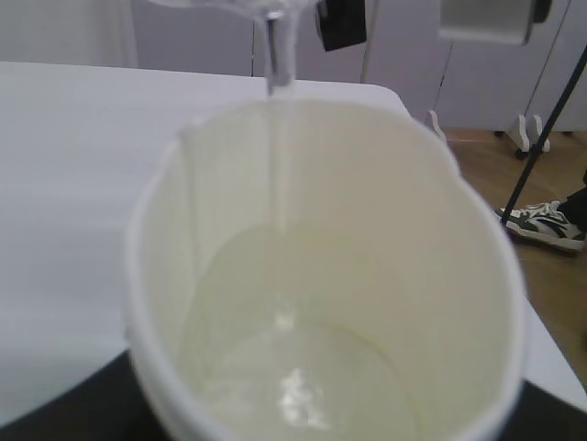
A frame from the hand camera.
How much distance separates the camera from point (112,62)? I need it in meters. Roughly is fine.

Roughly 1.29 meters

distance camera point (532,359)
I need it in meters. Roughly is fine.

Roughly 0.21 meters

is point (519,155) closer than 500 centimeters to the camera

Yes

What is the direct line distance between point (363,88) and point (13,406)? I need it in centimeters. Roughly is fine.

Roughly 42 centimeters

